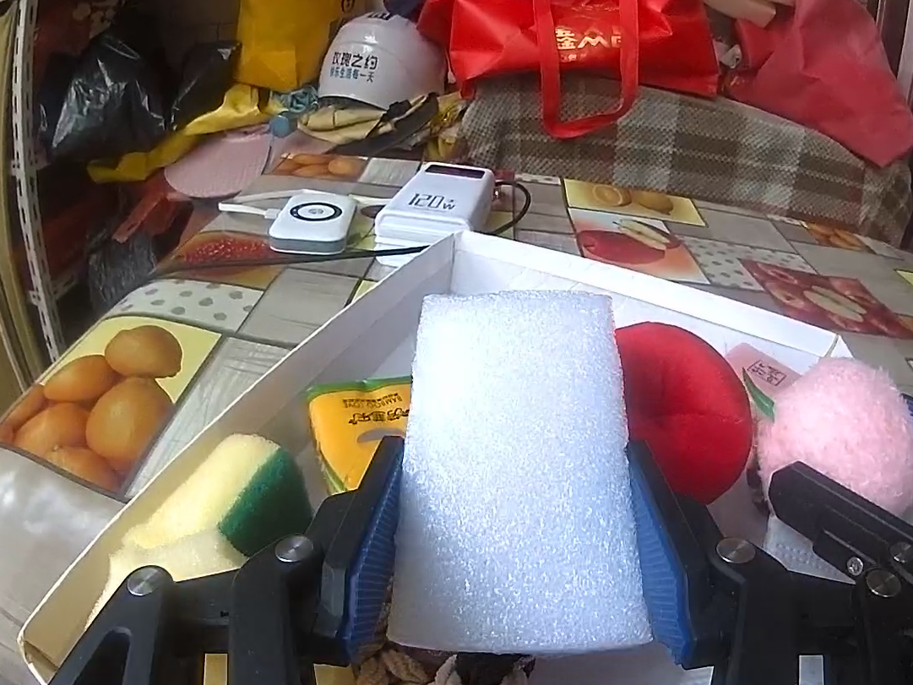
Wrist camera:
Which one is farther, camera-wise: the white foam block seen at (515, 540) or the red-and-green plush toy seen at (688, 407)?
The red-and-green plush toy
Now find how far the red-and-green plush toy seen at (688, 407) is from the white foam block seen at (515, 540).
8 cm
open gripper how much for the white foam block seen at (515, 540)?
5 cm
